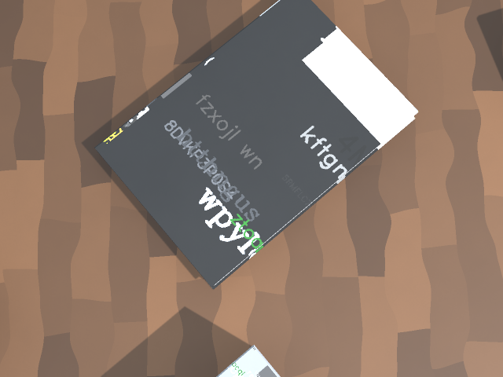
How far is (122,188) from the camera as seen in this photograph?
0.518 meters

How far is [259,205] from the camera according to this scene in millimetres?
498

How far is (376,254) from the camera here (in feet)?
1.646

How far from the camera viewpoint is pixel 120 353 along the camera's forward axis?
1.615 ft

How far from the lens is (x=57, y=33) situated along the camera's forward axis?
0.546 meters

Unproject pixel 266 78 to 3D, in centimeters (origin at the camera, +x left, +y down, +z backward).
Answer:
(-0.9, -7.1, -51.8)

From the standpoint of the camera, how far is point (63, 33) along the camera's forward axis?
0.546 metres

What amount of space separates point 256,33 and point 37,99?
0.154m

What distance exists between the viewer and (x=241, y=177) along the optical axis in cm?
50.2

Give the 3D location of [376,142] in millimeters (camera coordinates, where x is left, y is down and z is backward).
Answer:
(-80, -29, -505)

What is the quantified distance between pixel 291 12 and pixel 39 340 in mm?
266

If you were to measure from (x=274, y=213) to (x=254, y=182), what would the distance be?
0.024m

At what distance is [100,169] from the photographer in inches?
20.53

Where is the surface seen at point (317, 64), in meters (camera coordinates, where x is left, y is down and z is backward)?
(-0.043, -0.081, -0.519)

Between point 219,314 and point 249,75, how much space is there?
15.6cm

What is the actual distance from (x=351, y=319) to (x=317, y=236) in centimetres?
5.6

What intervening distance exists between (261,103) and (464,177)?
13.9 centimetres

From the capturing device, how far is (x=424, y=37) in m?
0.536
